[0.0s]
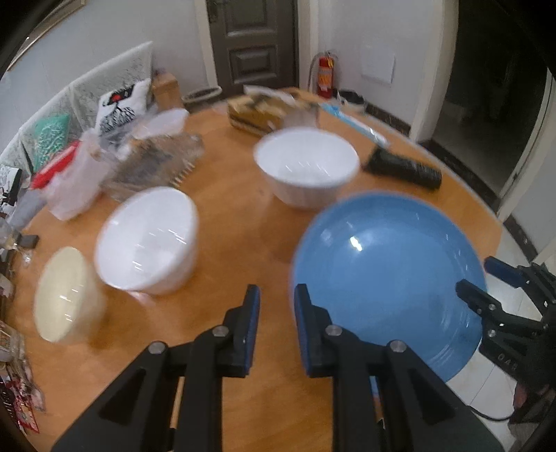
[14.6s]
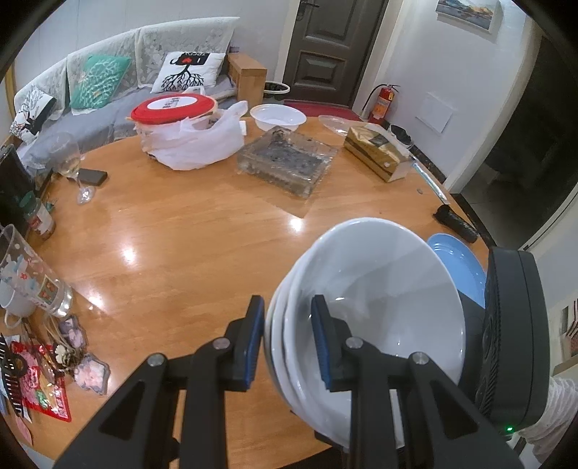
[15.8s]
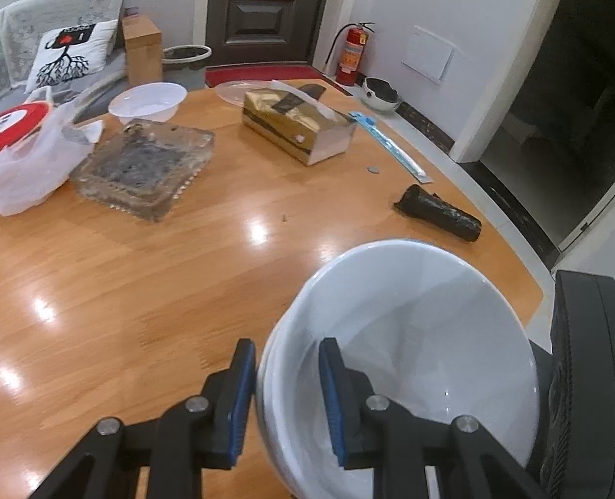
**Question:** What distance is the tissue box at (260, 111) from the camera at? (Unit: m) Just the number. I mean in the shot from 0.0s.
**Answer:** 0.316

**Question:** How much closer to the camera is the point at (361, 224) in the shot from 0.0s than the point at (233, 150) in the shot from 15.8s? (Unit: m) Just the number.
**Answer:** 0.229

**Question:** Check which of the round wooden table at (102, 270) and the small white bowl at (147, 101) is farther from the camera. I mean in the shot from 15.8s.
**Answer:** small white bowl

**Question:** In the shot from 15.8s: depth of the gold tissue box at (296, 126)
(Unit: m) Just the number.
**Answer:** 0.397

